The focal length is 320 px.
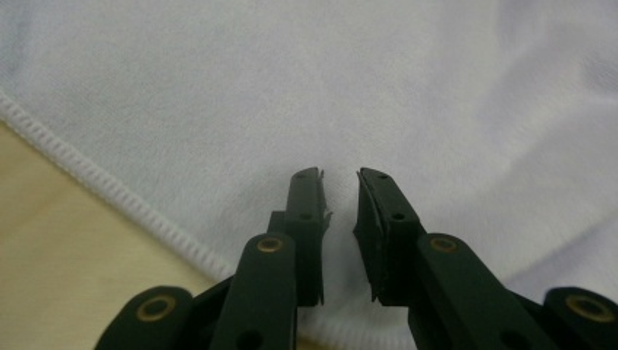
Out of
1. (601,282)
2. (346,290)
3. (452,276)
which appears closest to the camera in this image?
(452,276)

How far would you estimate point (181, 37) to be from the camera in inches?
6.33

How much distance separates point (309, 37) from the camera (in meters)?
0.176

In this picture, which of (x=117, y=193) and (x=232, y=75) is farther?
(x=232, y=75)

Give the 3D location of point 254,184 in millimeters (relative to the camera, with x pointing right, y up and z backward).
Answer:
(-22, -4, -126)

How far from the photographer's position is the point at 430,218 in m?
0.144

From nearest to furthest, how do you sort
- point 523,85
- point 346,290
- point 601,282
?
point 346,290 → point 601,282 → point 523,85

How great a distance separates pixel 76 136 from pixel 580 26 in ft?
1.032

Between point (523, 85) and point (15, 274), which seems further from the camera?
point (523, 85)

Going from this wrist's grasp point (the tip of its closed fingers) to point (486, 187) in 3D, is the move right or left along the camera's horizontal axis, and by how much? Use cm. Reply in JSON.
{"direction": "right", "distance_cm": 7.9}

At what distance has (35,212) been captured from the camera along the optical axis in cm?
12.8

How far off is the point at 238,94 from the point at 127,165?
60 mm

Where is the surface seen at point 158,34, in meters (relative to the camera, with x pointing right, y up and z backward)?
(-0.076, 0.071, -0.158)

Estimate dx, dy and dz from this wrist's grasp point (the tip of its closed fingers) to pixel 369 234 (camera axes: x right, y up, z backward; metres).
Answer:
(0.008, -0.009, 0.023)

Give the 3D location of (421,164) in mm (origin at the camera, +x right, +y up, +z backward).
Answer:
(56, 6, -156)

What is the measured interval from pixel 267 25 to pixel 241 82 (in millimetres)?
41

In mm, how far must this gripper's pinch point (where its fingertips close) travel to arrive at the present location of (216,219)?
44

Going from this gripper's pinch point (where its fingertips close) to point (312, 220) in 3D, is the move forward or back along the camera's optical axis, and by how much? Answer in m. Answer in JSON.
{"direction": "back", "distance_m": 0.035}

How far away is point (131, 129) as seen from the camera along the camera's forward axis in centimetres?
12.8

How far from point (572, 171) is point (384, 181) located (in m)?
0.143

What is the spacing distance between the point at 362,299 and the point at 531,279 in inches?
3.06

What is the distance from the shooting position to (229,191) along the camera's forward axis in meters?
0.121

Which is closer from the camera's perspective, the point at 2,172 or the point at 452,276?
the point at 452,276

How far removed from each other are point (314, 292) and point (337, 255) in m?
0.043

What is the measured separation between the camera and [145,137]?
12.7 centimetres

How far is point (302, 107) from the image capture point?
0.156 meters

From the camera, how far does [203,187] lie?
120 millimetres
